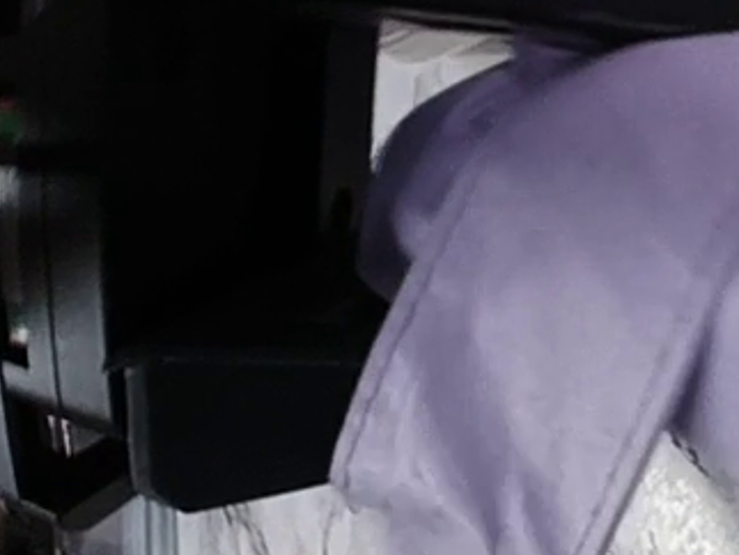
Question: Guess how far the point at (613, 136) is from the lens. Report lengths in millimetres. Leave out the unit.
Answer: 64

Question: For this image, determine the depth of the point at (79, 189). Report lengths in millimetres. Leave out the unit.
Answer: 77

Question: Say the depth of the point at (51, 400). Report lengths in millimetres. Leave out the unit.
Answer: 89

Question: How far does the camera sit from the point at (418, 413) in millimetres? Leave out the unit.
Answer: 76

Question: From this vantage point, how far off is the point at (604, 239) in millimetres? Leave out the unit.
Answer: 63

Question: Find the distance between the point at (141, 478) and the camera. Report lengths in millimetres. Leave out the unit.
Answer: 87

